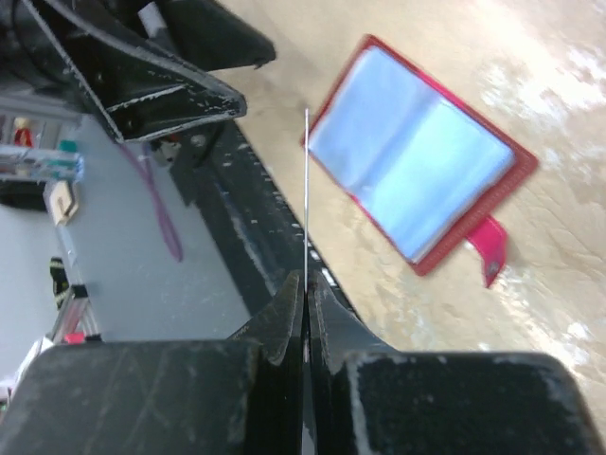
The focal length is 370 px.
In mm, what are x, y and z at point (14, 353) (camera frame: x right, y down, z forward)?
(-1630, 659, 2028)

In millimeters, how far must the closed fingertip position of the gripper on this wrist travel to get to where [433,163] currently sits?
142

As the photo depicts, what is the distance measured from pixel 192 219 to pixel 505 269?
13.59 inches

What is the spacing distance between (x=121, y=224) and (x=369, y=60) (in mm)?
475

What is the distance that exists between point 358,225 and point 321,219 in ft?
0.128

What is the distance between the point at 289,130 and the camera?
0.346 metres

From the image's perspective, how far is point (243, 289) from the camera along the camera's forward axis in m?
0.389

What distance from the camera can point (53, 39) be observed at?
0.184m

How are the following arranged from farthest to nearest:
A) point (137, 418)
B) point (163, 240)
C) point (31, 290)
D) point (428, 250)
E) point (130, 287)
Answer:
1. point (31, 290)
2. point (130, 287)
3. point (163, 240)
4. point (428, 250)
5. point (137, 418)

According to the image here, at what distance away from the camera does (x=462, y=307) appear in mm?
247

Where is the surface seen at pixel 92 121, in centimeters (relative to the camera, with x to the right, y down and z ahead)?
(-38.6, -19.7, 65.3)

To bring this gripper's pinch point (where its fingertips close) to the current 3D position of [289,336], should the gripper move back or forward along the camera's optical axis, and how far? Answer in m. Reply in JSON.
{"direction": "back", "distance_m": 0.068}

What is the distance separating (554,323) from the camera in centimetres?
21.3

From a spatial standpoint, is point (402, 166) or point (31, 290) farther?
point (31, 290)

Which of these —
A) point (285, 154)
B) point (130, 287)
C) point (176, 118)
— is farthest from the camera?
point (130, 287)

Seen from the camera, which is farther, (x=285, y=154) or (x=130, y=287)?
(x=130, y=287)

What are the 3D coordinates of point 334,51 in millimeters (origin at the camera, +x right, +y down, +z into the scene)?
(20, -151, 308)

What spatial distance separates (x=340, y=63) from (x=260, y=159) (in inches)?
4.80

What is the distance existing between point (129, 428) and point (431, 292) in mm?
254

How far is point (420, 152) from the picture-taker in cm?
25.2

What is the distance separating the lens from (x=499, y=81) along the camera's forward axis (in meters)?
0.226

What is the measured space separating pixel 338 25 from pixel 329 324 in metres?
0.289

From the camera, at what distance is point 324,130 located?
30.7 cm

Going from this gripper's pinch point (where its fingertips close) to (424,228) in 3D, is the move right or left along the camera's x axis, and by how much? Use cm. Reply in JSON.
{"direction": "right", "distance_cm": 7.8}

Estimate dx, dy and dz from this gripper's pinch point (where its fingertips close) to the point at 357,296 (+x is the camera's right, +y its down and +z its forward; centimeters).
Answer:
(4.0, 3.3, 15.4)

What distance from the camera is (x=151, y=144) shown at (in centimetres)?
50.7

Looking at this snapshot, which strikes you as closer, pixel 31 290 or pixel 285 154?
pixel 285 154
